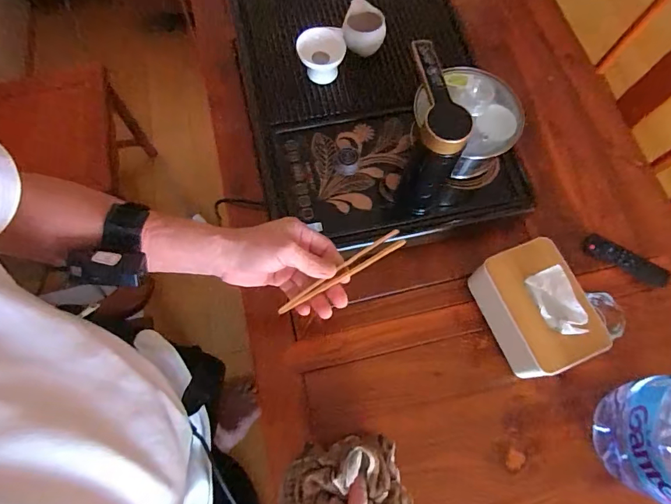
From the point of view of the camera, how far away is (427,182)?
0.71 meters

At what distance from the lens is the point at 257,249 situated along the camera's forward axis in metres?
0.45

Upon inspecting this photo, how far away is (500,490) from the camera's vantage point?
60.5 centimetres

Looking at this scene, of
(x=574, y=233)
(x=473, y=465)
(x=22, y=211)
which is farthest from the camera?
(x=574, y=233)

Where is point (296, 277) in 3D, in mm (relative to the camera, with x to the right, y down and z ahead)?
(-48, 31, 511)

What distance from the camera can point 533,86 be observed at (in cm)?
88.9

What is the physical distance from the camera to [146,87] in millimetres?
1600

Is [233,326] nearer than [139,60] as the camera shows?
Yes

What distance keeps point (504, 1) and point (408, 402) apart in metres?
0.90

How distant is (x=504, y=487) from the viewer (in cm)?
60.6

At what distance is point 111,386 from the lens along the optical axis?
36.6 centimetres

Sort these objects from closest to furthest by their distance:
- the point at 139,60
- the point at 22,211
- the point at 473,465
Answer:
the point at 22,211 < the point at 473,465 < the point at 139,60

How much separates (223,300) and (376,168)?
0.80m

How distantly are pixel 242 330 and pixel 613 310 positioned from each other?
0.99 meters

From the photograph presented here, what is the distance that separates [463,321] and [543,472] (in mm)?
240

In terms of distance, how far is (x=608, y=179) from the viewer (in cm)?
80.2

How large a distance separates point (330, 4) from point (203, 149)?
85.4 centimetres

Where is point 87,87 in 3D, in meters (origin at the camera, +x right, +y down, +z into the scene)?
(-0.926, -0.611, 1.572)

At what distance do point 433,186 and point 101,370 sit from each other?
543mm

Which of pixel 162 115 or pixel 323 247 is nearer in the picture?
pixel 323 247

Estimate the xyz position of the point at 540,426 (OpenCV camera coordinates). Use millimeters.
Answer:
(312, 264, 640)

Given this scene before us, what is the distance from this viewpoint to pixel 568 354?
1.900ft

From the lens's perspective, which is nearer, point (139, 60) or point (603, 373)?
point (603, 373)
